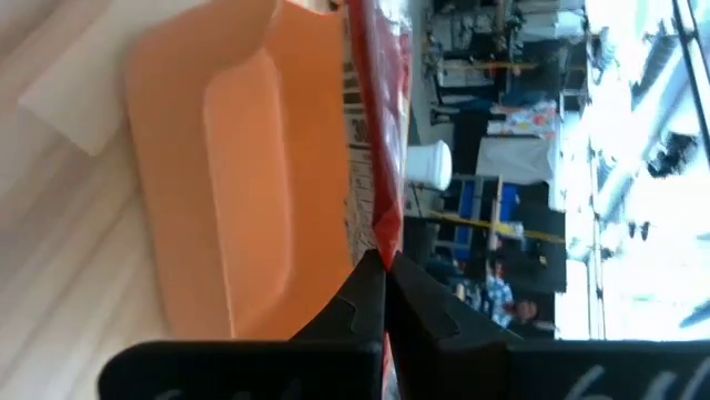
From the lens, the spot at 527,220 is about 2755 millimeters away.
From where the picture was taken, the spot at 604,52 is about 3805 millimeters away.
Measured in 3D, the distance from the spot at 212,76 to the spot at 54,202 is 105 millimeters.
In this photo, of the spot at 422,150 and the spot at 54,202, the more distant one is the spot at 422,150.
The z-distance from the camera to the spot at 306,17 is 244 millimeters.
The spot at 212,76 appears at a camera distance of 162 millimeters.
